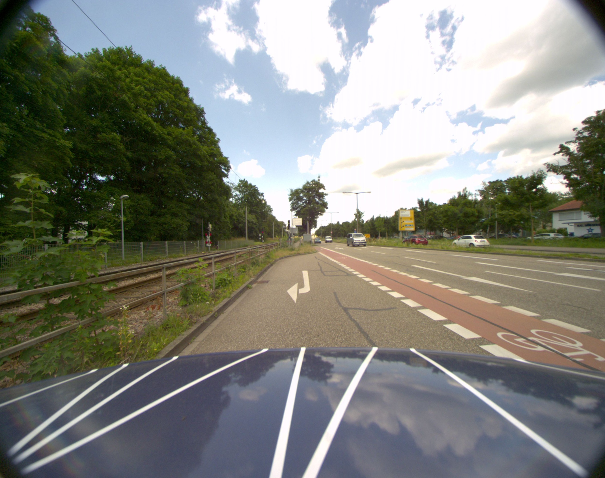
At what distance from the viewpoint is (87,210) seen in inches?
594

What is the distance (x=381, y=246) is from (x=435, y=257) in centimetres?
1369

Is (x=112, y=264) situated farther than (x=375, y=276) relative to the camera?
Yes

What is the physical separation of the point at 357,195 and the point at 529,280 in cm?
3647

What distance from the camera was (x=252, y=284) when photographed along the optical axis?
7471 mm

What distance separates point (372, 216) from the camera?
238ft

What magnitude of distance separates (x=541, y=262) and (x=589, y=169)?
25.4 metres

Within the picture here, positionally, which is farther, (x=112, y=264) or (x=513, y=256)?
(x=112, y=264)

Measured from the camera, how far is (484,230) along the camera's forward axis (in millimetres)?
58301

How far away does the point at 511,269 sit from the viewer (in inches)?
347

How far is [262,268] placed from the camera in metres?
10.6

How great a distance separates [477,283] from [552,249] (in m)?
20.3

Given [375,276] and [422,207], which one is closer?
[375,276]

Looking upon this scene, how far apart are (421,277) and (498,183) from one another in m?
59.0

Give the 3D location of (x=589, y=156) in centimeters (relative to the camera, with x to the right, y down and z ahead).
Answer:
(3206, -951, 2388)

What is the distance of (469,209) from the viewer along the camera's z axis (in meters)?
32.0

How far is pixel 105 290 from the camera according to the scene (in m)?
2.56

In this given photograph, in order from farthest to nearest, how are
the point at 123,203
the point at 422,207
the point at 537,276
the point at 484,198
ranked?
the point at 484,198 > the point at 422,207 > the point at 123,203 > the point at 537,276

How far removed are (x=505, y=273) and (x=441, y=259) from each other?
461 centimetres

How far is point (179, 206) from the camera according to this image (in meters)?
21.2

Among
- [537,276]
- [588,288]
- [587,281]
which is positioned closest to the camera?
[588,288]

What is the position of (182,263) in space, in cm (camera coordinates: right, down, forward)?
(-823, 152, 1440)

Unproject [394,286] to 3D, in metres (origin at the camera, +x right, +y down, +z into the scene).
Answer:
(2.90, 1.43, 6.77)
